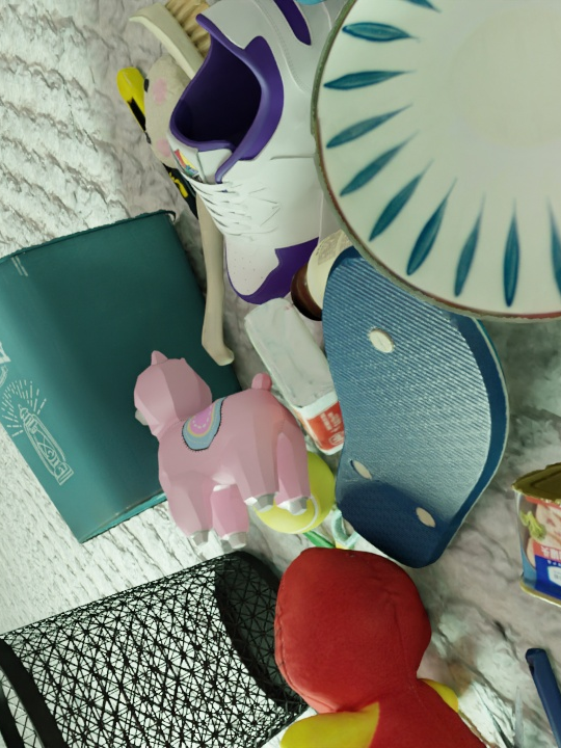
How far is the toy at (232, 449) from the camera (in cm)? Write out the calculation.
Edge pixels: (183, 359), (185, 535)
Physical size across the view ≈ 12.8 cm
Apparent size = sqrt((185 - 183)^2 + (535 - 359)^2) = 176 px
Focal length ≈ 950 px
Depth = focal length * physical size / apparent size = 950 * 12.8 / 176 = 69.1 cm
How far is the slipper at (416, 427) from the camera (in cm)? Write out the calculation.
Edge pixels: (370, 263), (394, 559)
Physical size across the view ≈ 17.4 cm
Apparent size = sqrt((394 - 370)^2 + (559 - 263)^2) = 297 px
Depth = focal length * physical size / apparent size = 950 * 17.4 / 297 = 55.7 cm
